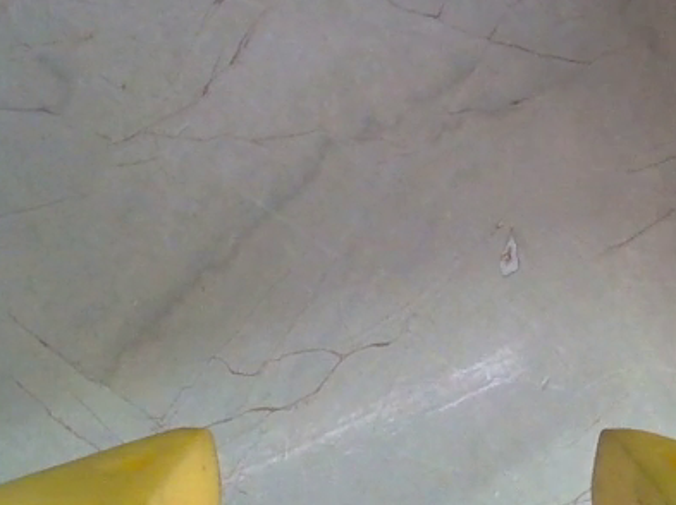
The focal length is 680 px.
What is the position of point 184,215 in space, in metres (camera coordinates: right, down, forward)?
(-0.030, -0.007, 0.136)

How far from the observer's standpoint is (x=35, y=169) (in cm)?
12.6

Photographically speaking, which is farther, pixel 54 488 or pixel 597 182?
pixel 597 182

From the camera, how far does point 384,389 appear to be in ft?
0.510

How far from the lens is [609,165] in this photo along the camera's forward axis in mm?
172

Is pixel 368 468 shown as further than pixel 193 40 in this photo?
Yes

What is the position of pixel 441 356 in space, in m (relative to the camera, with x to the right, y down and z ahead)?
(0.025, 0.024, 0.160)

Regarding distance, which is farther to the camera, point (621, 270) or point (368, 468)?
point (621, 270)

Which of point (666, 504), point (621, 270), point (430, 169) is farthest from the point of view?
point (621, 270)

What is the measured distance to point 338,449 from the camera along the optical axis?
15.3cm

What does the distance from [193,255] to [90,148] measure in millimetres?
28

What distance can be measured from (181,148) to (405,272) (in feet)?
0.183

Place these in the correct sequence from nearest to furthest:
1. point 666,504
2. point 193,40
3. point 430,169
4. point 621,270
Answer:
point 666,504
point 193,40
point 430,169
point 621,270

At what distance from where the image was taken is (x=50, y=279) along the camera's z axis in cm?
12.9

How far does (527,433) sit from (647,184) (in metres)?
0.075

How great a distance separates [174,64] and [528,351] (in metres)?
0.107

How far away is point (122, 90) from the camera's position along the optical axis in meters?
0.130

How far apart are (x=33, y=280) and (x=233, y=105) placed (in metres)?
0.049

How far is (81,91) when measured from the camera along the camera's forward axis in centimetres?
12.8

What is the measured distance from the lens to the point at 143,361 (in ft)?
0.449

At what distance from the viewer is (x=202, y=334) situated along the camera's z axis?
0.140m

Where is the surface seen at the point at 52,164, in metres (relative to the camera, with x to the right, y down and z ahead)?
(-0.052, -0.016, 0.127)

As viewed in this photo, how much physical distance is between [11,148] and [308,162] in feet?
0.182
